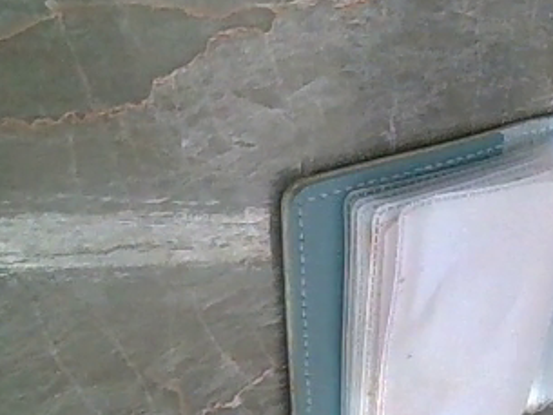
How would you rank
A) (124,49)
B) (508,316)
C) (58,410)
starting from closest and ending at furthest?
(124,49), (58,410), (508,316)

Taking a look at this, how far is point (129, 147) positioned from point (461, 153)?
2.98 inches

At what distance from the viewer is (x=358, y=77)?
14.7 centimetres

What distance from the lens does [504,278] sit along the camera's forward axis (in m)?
0.169

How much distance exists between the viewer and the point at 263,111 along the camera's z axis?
0.140 meters

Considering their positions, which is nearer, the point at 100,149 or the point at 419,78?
the point at 100,149

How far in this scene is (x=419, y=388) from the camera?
17.6 cm

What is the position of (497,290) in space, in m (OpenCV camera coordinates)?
(0.054, 0.020, 0.170)

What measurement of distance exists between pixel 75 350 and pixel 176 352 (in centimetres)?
2.1

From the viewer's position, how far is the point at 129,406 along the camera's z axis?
154 mm

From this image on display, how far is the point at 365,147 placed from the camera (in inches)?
6.12

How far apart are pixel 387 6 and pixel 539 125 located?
0.058 metres

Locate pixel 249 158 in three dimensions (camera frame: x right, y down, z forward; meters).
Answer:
(-0.005, -0.009, 0.143)

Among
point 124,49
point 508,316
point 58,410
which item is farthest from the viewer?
point 508,316

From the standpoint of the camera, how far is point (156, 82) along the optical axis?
0.420 feet

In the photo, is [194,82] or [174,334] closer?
[194,82]

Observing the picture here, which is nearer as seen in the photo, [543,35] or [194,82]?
[194,82]

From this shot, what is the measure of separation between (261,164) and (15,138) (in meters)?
0.045

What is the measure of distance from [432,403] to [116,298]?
0.088 metres

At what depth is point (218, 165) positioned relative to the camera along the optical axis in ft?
0.460

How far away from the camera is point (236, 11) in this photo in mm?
129

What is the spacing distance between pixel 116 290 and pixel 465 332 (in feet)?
0.278

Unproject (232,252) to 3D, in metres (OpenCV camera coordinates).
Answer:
(-0.009, 0.010, 0.150)
